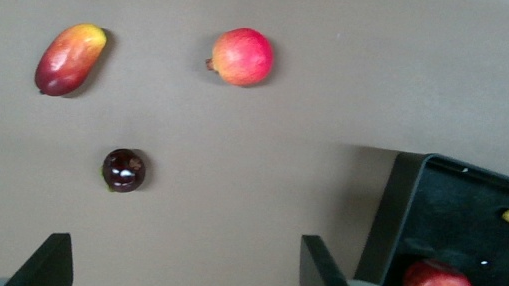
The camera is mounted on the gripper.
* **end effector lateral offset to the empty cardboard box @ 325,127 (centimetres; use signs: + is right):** Not in this picture.
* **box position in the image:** 402,203
